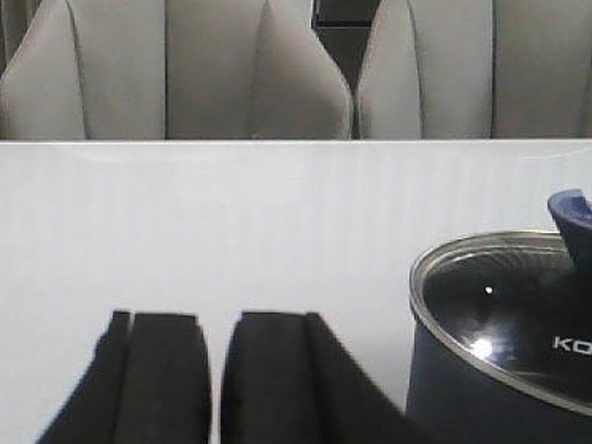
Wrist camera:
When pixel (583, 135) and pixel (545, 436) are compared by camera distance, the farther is pixel (583, 135).
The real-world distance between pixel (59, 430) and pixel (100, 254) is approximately 20.7 inches.
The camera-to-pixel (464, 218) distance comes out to 27.9 inches.
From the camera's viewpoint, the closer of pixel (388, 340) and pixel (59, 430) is pixel (59, 430).
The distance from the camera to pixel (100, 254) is 23.4 inches.
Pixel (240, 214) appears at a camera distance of 26.9 inches.
